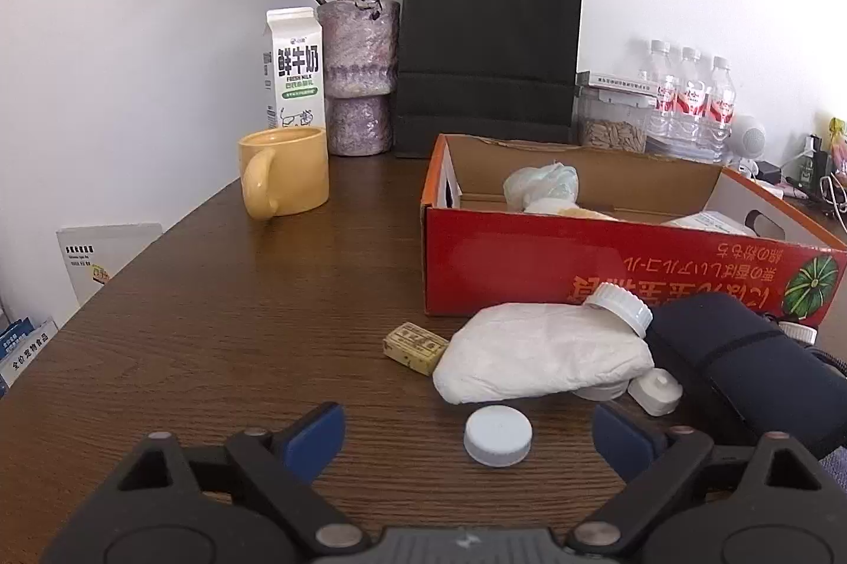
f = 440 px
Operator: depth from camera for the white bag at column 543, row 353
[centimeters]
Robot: About 21.8 cm.
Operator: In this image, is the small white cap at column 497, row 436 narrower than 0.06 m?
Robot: Yes.
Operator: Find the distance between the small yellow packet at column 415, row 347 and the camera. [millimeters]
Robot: About 230 mm.
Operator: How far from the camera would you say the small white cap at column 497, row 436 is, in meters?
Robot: About 0.184 m.
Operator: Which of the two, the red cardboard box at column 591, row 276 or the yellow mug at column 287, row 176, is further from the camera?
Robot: The yellow mug.
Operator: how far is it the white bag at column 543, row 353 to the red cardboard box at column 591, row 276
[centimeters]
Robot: About 6.7 cm.
